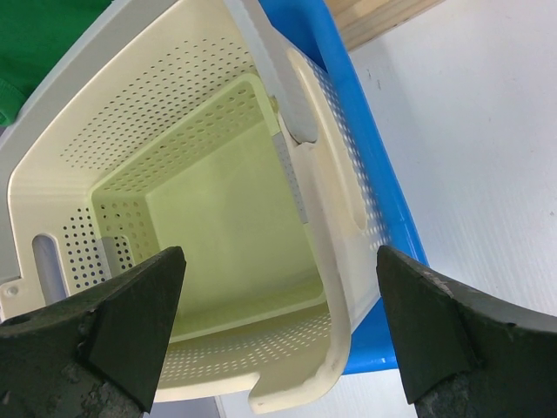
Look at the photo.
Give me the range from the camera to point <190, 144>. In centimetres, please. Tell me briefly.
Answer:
The z-distance from the camera to point <190, 144> is 40.6 cm.
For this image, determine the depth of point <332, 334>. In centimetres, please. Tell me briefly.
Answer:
Measured from the camera, point <332, 334> is 15.7 cm away.
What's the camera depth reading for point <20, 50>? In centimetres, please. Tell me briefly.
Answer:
Looking through the camera, point <20, 50> is about 27.8 cm away.
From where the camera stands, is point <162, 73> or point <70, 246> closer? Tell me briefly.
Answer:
Of point <162, 73> and point <70, 246>, the one in front from the camera's view is point <162, 73>.
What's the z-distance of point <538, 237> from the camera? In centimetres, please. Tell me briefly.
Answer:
Point <538, 237> lies at roughly 30.5 cm from the camera.
